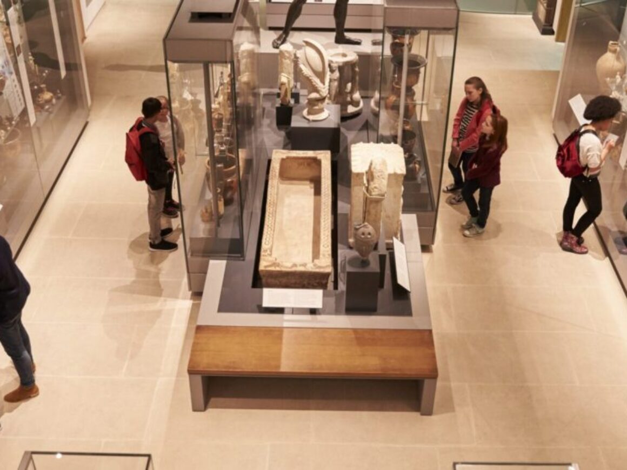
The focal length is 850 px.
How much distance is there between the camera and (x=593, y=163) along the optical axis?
7.05 metres

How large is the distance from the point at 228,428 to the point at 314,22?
686 centimetres

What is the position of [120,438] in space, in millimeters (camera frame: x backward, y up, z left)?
(-5773, -1380, 1307)

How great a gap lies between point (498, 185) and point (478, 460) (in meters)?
3.61

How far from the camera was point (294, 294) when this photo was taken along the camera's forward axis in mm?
5977

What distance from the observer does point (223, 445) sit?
572 centimetres

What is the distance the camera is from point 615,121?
7.61 metres

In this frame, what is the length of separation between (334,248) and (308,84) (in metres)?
1.85

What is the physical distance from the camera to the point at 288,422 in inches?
232

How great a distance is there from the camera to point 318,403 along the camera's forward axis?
6039 mm

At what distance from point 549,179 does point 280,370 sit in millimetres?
4287

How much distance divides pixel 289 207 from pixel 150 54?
5.32 m

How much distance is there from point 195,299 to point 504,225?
9.91ft

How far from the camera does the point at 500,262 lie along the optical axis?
297 inches

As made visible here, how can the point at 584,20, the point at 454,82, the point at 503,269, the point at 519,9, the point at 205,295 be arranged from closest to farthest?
the point at 205,295 < the point at 503,269 < the point at 584,20 < the point at 454,82 < the point at 519,9

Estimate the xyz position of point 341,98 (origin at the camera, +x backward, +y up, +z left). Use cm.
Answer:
(-877, 141, -29)

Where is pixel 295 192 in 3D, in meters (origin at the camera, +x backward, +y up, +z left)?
(-7.35, 0.37, 0.15)

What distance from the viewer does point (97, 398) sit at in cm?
607

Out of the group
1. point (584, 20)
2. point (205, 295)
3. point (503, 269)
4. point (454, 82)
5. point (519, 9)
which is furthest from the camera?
point (519, 9)

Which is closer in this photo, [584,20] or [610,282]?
[610,282]

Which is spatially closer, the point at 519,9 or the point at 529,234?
the point at 529,234

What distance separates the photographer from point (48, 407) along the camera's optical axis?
5996mm
